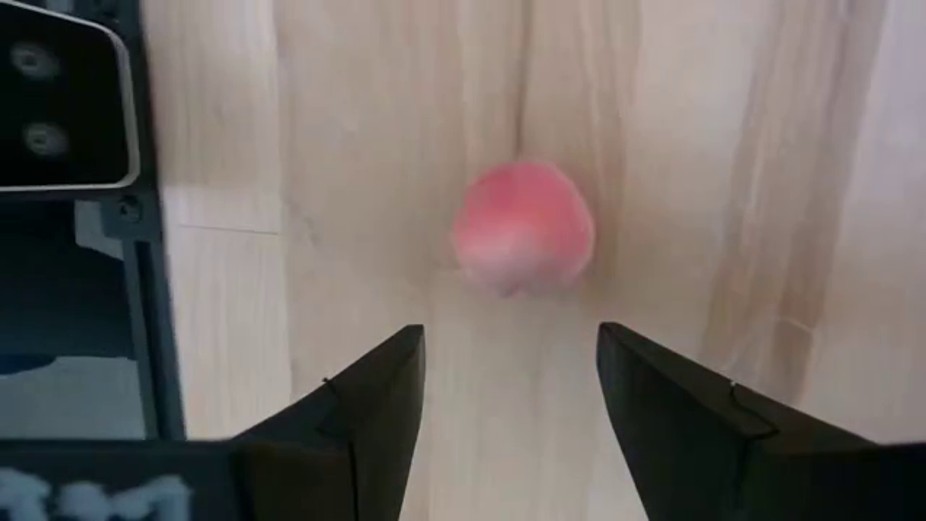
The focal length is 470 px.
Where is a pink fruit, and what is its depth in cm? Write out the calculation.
Location: (525, 225)
Endpoints: (453, 228), (593, 228)
Size in pixels = 593 - 453 = 140 px
Physical size ≈ 3.1 cm
Depth = focal length × physical size / size in pixels = 470 × 3.1 / 140 = 10.4 cm
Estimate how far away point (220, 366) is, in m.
0.150
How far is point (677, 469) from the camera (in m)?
0.072
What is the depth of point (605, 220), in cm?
11.3
